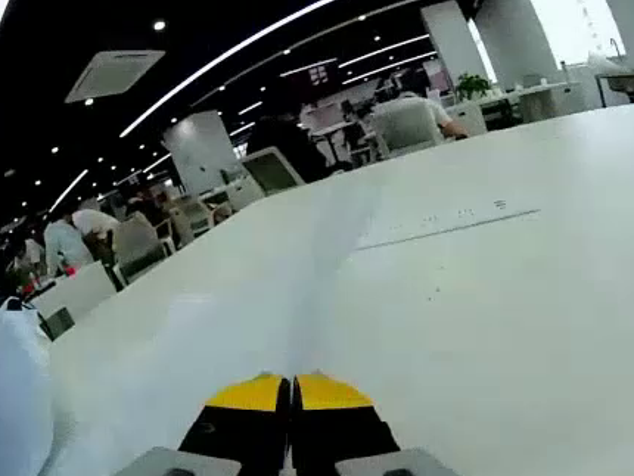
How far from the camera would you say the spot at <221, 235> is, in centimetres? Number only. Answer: 72.6
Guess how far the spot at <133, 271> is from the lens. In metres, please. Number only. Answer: 2.553
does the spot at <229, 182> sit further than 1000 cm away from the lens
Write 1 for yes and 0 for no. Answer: 0
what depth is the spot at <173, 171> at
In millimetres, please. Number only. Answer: 5306
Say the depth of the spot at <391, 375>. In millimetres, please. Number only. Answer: 155
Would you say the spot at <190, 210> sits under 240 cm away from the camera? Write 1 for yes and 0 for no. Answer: 0
